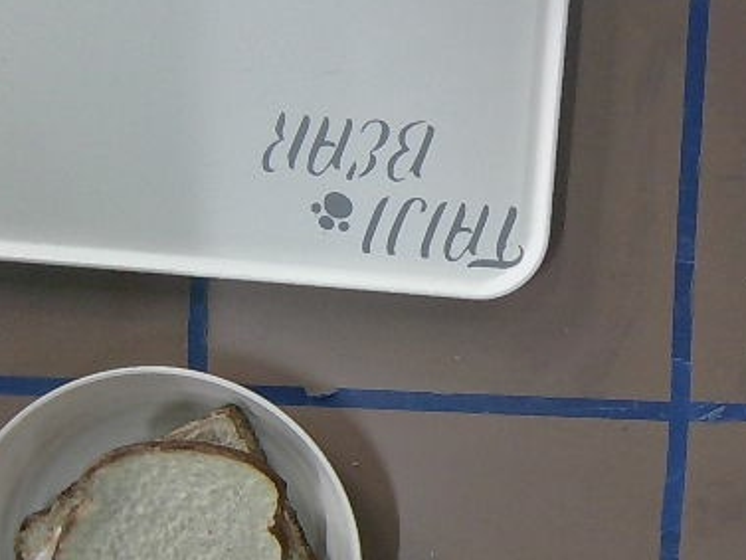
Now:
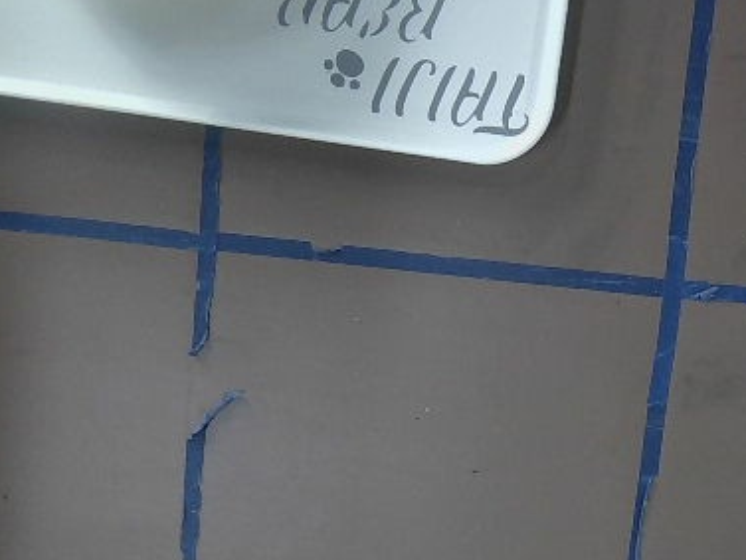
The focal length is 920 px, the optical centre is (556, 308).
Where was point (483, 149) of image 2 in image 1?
[479, 283]
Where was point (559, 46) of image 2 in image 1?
[549, 178]
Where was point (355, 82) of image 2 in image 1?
[344, 223]
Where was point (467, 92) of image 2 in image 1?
[460, 227]
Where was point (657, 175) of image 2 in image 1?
[656, 298]
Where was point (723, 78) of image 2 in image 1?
[714, 199]
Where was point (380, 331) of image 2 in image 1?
[381, 475]
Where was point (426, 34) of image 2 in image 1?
[415, 172]
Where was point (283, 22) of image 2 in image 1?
[268, 168]
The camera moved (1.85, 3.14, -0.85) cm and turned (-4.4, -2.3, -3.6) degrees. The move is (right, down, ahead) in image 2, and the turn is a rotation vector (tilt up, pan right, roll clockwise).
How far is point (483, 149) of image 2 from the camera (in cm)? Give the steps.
In image 1: (479, 283)
Lens distortion: small
With the camera's turn undone = (479, 283) rotated by (4.4, 2.3, 3.6) degrees = (520, 209)
Shift in y = 209 - 149 = 60 px
Pixels from centre = 209 - 308 = -99 px
Depth = (focal length * move down - pixels from centre * move ahead) / shift = (920 * 3.14 - (-99) * (-0.85)) / 60 = (2888.8 - 84.15) / 60 = 2804.65 / 60 = 46.7 cm
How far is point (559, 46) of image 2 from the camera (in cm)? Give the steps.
In image 1: (549, 178)
Lens distortion: small
With the camera's turn undone = (549, 178) rotated by (4.4, 2.3, 3.6) degrees = (597, 106)
Shift in y = 106 - 46 = 60 px
Pixels from centre = 106 - 308 = -202 px
Depth = (focal length * move down - pixels from centre * move ahead) / shift = (920 * 3.14 - (-202) * (-0.85)) / 60 = (2888.8 - 171.7) / 60 = 2717.1 / 60 = 45.3 cm
